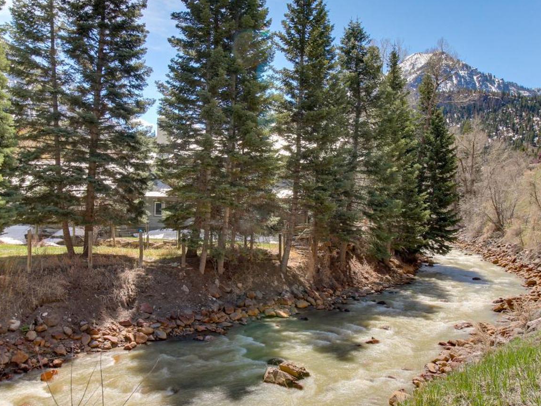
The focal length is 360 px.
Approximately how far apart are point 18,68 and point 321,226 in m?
13.0

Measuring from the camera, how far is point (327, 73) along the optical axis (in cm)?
1717

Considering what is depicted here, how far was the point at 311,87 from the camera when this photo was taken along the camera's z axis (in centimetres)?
1666

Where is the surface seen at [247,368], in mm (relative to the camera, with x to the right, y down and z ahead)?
(-584, 4252, 8965)

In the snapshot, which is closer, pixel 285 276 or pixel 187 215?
pixel 187 215

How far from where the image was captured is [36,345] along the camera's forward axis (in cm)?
934

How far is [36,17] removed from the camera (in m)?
13.0

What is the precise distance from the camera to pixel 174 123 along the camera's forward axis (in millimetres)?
14150

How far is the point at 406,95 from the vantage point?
26363 millimetres

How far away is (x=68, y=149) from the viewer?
1316 centimetres

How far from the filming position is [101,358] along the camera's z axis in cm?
868

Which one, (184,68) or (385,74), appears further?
(385,74)

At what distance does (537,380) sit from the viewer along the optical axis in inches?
205

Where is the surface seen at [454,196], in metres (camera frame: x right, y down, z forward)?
(12.92, -0.36, 25.49)

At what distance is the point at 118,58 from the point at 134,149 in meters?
3.38

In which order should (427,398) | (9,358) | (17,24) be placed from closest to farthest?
(427,398)
(9,358)
(17,24)

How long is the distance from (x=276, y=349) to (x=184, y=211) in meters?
6.58

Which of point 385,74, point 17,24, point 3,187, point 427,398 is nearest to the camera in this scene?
point 427,398

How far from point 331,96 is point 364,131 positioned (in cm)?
371

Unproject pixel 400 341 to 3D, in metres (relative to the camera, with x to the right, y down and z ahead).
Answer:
(4.06, 4.35, 11.01)

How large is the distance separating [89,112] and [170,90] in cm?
306

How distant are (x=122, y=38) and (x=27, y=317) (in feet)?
33.5
